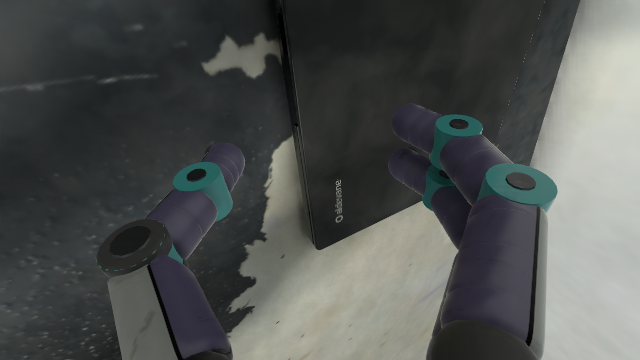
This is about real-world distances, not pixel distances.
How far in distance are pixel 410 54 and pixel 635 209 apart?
39.5cm

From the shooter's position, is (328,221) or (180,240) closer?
(180,240)

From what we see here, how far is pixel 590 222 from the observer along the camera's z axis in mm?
441

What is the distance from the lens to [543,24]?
0.948 feet

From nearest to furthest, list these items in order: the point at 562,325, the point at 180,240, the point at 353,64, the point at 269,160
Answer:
the point at 180,240 < the point at 353,64 < the point at 269,160 < the point at 562,325

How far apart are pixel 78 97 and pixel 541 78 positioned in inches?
16.70

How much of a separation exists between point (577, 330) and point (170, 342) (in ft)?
2.646

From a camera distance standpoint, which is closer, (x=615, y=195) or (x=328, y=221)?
(x=328, y=221)

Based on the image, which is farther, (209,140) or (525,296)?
(209,140)

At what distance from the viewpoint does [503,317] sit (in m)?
0.047

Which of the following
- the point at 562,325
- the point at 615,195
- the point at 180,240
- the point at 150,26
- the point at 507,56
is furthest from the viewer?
the point at 562,325

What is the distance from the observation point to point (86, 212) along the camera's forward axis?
0.585 feet

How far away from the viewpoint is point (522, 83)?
1.070 feet

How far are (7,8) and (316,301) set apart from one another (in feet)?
1.155

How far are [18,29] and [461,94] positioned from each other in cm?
28.0

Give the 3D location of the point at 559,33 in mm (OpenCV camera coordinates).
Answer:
(248, -152, 309)

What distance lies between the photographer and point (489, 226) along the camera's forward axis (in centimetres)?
6.1

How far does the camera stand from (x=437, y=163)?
0.318 ft

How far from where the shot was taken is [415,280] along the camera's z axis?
0.485 m

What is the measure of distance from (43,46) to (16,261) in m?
0.128

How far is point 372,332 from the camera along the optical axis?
51.9 centimetres

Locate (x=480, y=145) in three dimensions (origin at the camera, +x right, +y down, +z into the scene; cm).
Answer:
(4.4, -0.9, 8.2)

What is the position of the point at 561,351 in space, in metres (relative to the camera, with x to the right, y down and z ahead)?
(0.548, 0.389, 0.677)
